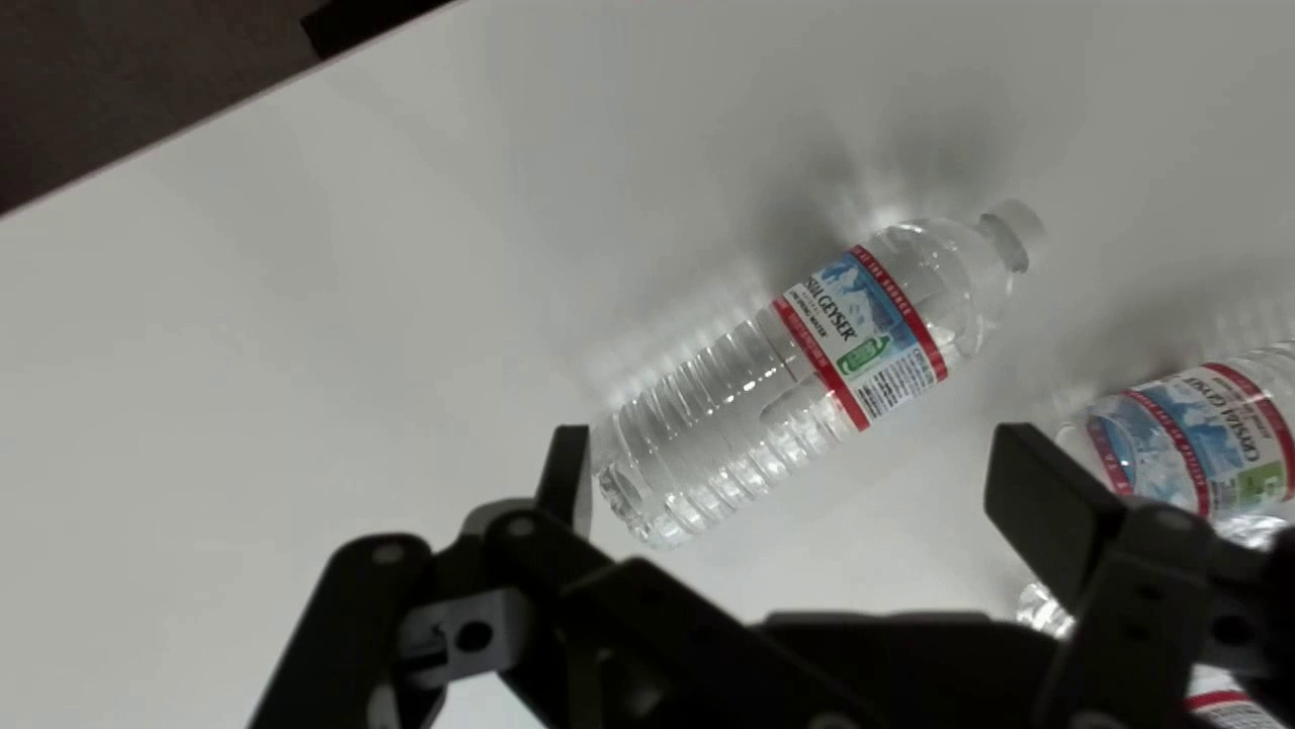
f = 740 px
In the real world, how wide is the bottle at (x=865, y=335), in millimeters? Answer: Around 61 millimeters
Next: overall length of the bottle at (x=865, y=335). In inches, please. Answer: Around 8.1 inches
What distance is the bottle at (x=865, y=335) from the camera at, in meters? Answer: Around 0.275 meters
